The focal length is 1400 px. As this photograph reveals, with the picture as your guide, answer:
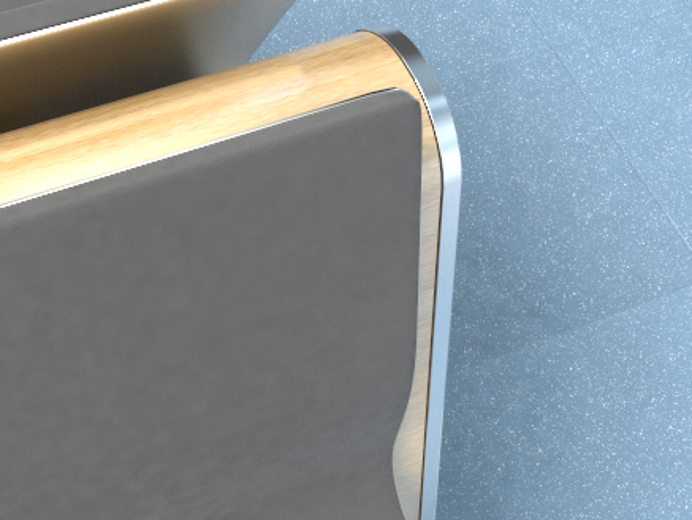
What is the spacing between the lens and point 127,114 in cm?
129

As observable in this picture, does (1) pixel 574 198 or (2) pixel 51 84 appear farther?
(1) pixel 574 198

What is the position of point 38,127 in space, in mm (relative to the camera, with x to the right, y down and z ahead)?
(-283, -122, 1283)

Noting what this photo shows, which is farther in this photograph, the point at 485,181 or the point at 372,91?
the point at 485,181

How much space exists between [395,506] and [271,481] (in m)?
0.18

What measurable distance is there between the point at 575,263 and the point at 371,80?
978 mm

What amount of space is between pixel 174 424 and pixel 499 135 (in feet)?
3.97

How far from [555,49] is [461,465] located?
2.69 feet

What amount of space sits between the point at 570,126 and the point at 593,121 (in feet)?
0.14

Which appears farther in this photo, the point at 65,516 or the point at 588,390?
the point at 588,390

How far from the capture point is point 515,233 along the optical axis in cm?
226

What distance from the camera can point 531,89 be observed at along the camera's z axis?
2.42 m

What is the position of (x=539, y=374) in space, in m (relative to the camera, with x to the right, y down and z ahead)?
(0.29, 0.17, 2.13)

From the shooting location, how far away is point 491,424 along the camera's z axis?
2.07m

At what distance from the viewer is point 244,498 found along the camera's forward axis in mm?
1439

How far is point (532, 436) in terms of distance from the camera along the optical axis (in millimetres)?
2071

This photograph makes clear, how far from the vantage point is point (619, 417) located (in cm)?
211

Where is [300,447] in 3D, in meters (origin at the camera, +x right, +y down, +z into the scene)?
(-0.05, 0.19, 1.40)

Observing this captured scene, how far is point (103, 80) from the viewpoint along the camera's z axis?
1.41 metres

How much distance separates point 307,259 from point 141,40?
0.27 metres

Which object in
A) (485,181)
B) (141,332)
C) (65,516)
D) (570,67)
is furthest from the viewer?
(570,67)

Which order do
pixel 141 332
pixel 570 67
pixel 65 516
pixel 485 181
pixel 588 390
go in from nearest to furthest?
pixel 141 332 < pixel 65 516 < pixel 588 390 < pixel 485 181 < pixel 570 67

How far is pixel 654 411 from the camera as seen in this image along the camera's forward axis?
213 cm
